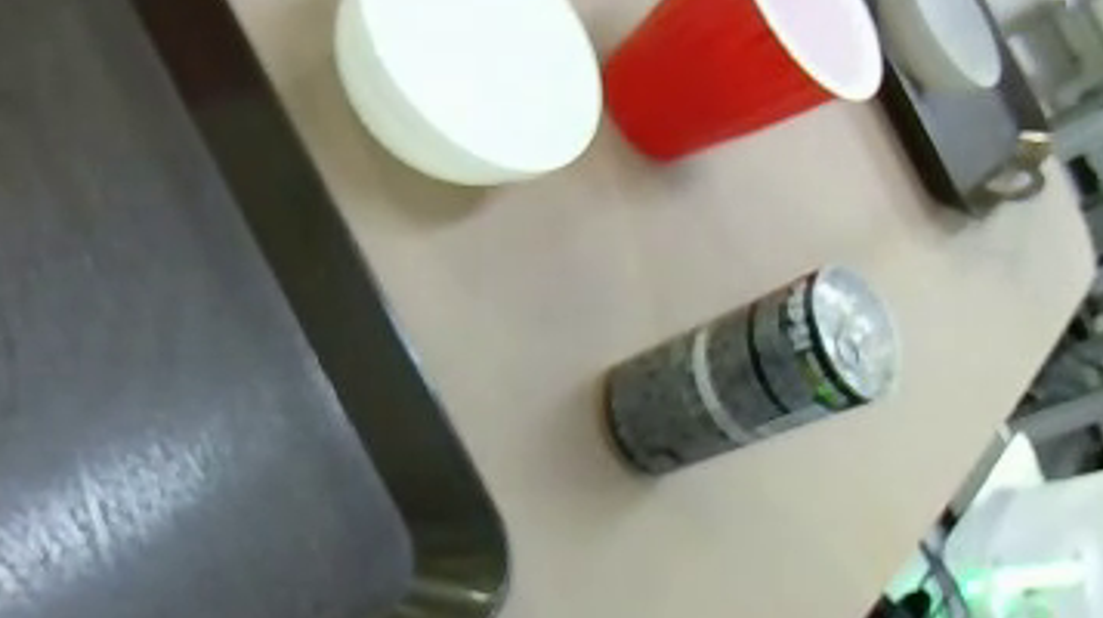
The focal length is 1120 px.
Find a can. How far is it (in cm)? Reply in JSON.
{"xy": [804, 353], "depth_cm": 36.8}
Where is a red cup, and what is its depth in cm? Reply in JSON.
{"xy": [764, 35], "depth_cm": 43.3}
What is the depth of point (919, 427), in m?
0.61
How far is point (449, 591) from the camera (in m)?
0.36
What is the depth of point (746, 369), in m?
0.39
